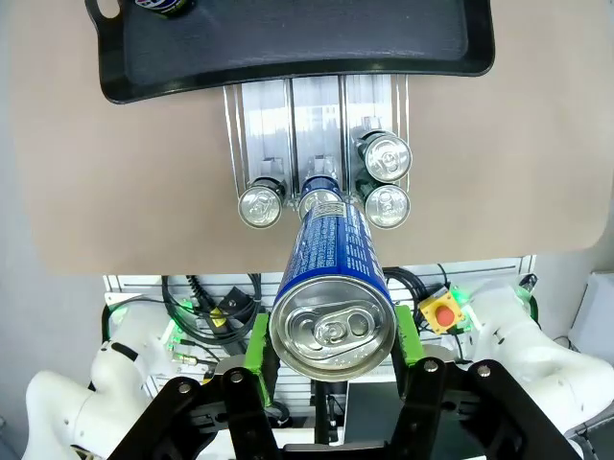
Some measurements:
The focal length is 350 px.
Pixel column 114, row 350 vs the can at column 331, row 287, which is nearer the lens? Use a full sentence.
In the depth comparison of pixel column 114, row 350 and the can at column 331, row 287, the closer one is the can at column 331, row 287.
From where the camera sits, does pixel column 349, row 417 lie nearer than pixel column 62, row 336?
Yes
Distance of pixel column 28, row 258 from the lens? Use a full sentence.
The depth of pixel column 28, row 258 is 168.8 centimetres.
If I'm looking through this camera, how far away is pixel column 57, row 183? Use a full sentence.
The camera depth at pixel column 57, row 183 is 52.9 centimetres.
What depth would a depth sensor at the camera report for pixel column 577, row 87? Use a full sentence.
Relative to the camera, pixel column 577, row 87 sits at a depth of 43.6 centimetres.
